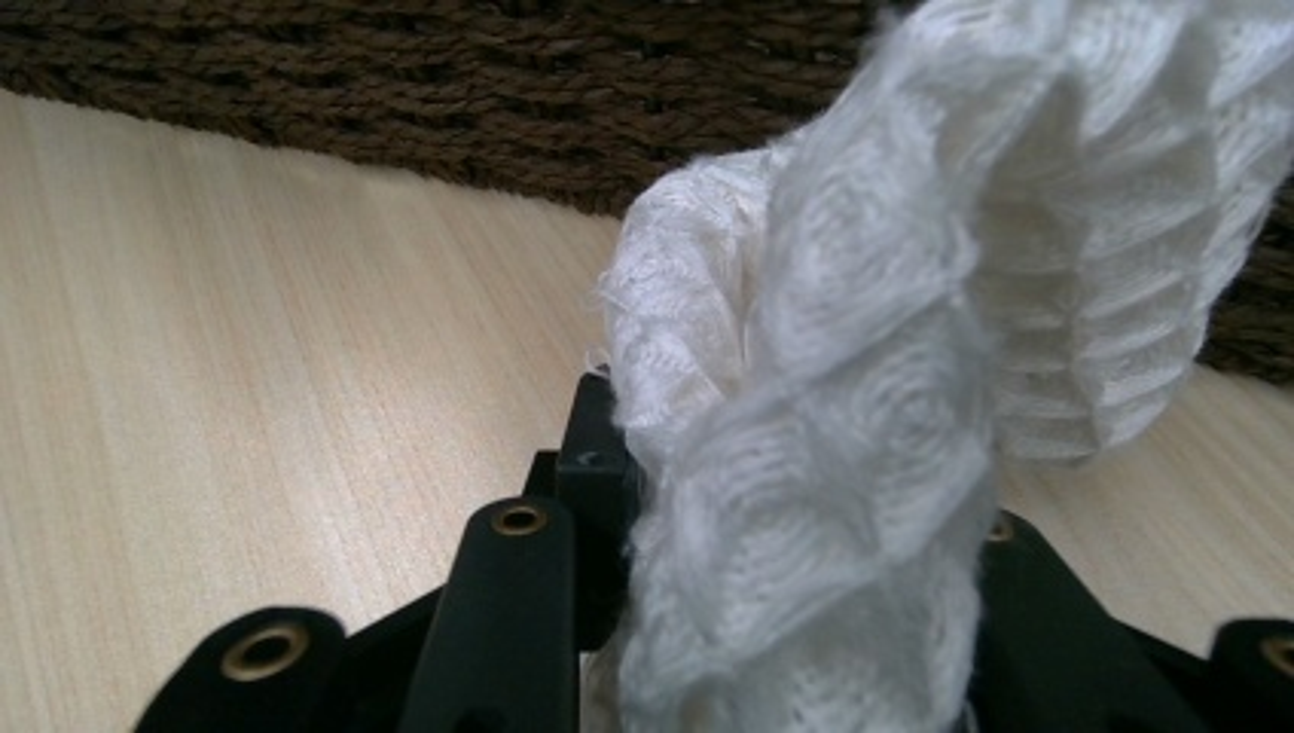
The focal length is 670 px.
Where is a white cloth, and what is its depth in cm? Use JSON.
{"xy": [853, 352], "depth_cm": 5.6}
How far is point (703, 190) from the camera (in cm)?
8.1
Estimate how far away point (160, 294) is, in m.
0.148
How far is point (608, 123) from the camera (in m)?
0.126
